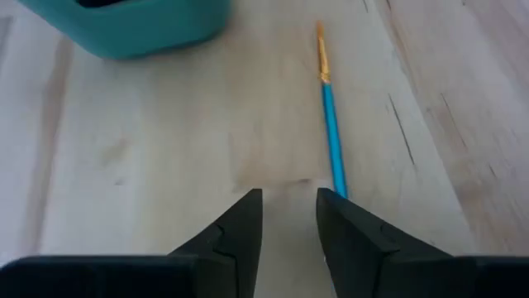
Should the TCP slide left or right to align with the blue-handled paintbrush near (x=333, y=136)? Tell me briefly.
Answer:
Going by the photo, right.
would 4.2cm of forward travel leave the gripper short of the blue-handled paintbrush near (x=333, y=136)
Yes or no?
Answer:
No
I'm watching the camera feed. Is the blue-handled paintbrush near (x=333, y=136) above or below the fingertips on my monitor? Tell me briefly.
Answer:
In the image, the blue-handled paintbrush near (x=333, y=136) is above the fingertips.
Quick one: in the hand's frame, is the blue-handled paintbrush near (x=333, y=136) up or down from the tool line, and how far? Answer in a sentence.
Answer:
You'd move 2.1cm up.
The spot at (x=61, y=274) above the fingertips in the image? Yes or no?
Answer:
No.
